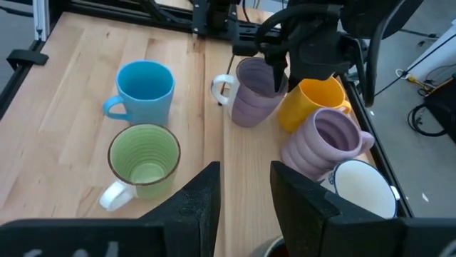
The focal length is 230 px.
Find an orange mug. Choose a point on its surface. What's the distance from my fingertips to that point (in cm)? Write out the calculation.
Where the fingertips would meet: at (248, 169), depth ≈ 10.9 cm
Orange mug: at (325, 93), depth ≈ 40.9 cm
Forward = object depth - fingertip depth = 40.9 - 10.9 = 30.0 cm
Right of the fingertips ≈ 16.6 cm
Down from the fingertips ≈ -8.2 cm
Distance = √(forward² + right² + down²) = √(30.0² + 16.6² + (-8.2)²) = 35.3 cm
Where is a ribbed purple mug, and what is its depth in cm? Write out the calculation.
Location: (326, 147)
Edge pixels: (302, 124), (340, 161)
Apparent size = √((340 - 302)² + (161 - 124)²) = 53 px
Physical size ≈ 7.4 cm
Distance = focal length · physical size / apparent size = 230 · 7.4 / 53 = 32.1 cm
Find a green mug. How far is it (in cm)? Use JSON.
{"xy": [144, 147], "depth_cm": 34.5}
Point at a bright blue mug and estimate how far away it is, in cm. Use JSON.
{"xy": [144, 79], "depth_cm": 40.3}
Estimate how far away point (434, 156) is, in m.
1.74
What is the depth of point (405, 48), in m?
2.58
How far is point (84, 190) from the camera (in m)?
0.35
